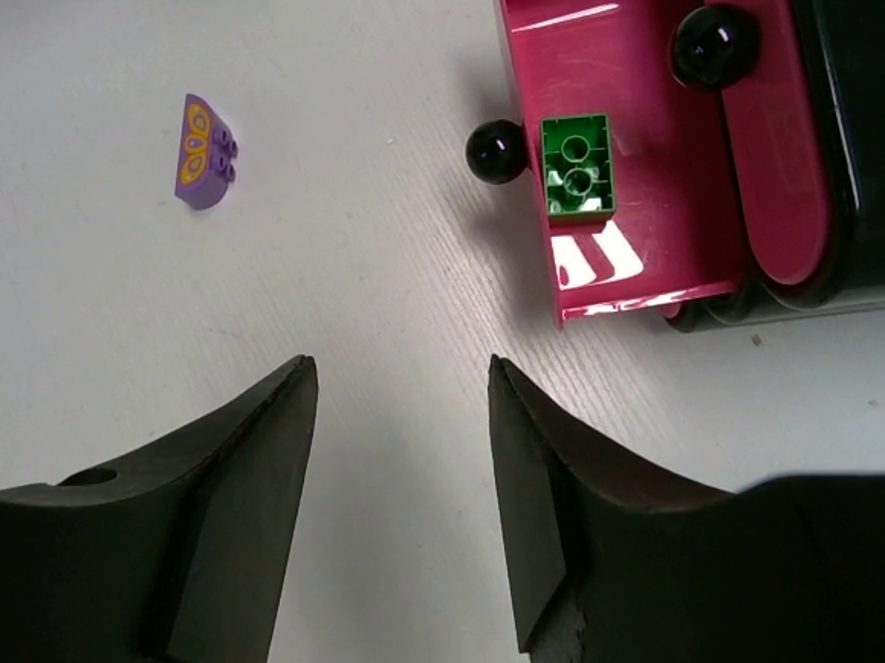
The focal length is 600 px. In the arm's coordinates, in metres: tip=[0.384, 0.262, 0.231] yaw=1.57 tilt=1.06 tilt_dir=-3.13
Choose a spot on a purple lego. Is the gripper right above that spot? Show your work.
Purple lego: pixel (207, 150)
Going straight down, the gripper lands at: (429, 394)
Gap right in the picture ≈ -0.130 m
Gap up in the picture ≈ 0.141 m
Picture right, in the arm's axes = (cos(yaw), sin(yaw)) = (cos(1.57), sin(1.57)) = (0.001, 1.000)
Picture up, in the arm's axes = (-sin(yaw), cos(yaw)) = (-1.000, 0.001)
Move = gap right × picture right + gap up × picture up = -0.130 × (0.001, 1.000) + 0.141 × (-1.000, 0.001) = (-0.141, -0.130) m
Goal = tip + move = (0.384, 0.262) + (-0.141, -0.130) = (0.243, 0.132) m
Length of the move = √((-0.141)² + (-0.130)²) = 0.192 m
Lined up (within 0.02 m)? 0.192 ≥ 0.02, so no
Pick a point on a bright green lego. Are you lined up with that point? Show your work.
Bright green lego: pixel (577, 170)
Going straight down, the gripper lands at: (429, 394)
Gap right in the picture ≈ 0.072 m
Gap up in the picture ≈ 0.100 m
Picture right, in the arm's axes = (cos(yaw), sin(yaw)) = (cos(1.57), sin(1.57)) = (0.001, 1.000)
Picture up, in the arm's axes = (-sin(yaw), cos(yaw)) = (-1.000, 0.001)
Move = gap right × picture right + gap up × picture up = 0.072 × (0.001, 1.000) + 0.100 × (-1.000, 0.001) = (-0.100, 0.072) m
Goal = tip + move = (0.384, 0.262) + (-0.100, 0.072) = (0.284, 0.334) m
Length of the move = √((-0.100)² + 0.072²) = 0.123 m
Lined up (within 0.02 m)? 0.123 ≥ 0.02, so no
